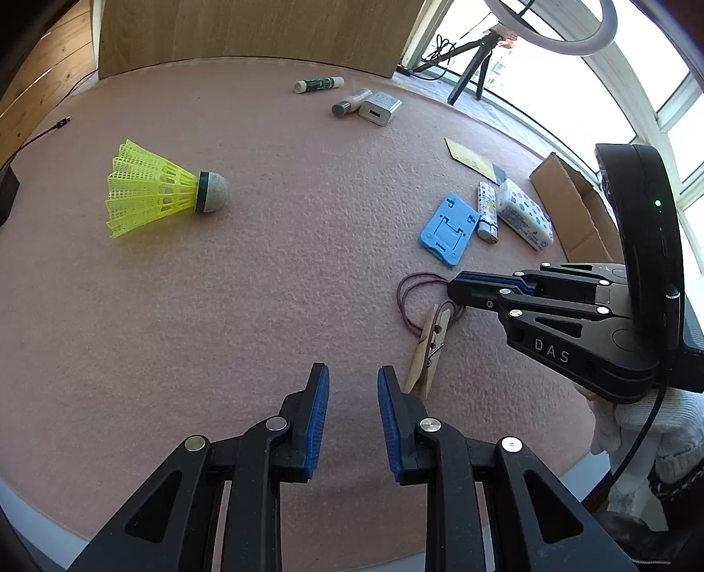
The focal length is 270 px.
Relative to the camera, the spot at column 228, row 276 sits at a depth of 5.9 in.
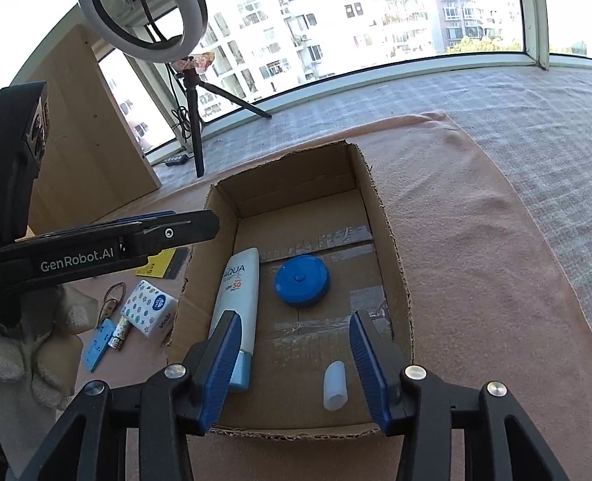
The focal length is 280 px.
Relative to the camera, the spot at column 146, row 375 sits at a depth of 10.1 in.
